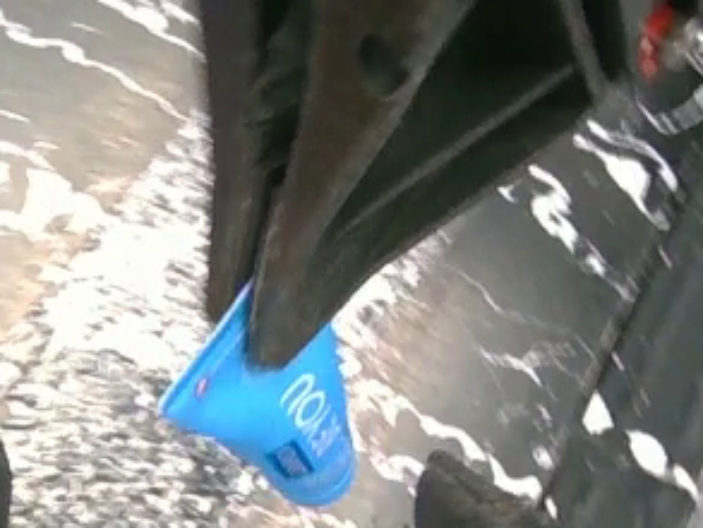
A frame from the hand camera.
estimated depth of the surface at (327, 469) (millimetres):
244
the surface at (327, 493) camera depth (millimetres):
264
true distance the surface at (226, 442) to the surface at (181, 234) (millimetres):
200
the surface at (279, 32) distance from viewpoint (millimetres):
143
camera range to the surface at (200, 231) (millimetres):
389
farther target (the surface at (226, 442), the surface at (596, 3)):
surface at (226, 442)
